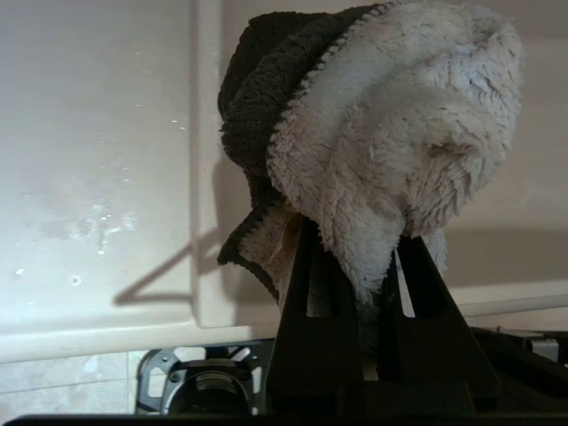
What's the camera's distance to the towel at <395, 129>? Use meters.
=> roughly 0.083 m
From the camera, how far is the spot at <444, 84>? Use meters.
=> roughly 0.086 m
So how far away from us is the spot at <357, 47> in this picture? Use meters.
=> roughly 0.094 m
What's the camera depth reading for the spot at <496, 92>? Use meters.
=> roughly 0.088 m
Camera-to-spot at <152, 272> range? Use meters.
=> roughly 0.321 m
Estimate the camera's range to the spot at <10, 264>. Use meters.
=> roughly 0.303 m
